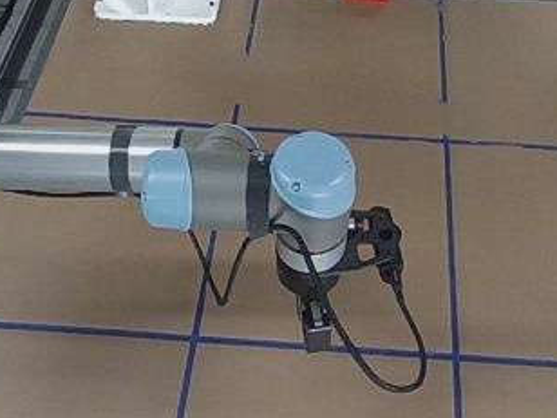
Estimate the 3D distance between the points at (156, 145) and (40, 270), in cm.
49.9
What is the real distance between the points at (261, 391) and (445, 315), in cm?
30.6
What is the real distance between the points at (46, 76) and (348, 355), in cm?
80.5
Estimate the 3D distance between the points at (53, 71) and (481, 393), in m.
0.992
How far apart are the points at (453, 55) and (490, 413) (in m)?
0.703
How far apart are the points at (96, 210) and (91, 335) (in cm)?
22.1
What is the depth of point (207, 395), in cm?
97.7
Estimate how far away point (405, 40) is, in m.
1.391
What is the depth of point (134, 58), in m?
1.358
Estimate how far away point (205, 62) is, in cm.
135.0
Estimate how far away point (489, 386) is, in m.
0.983
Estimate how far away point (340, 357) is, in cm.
100.5
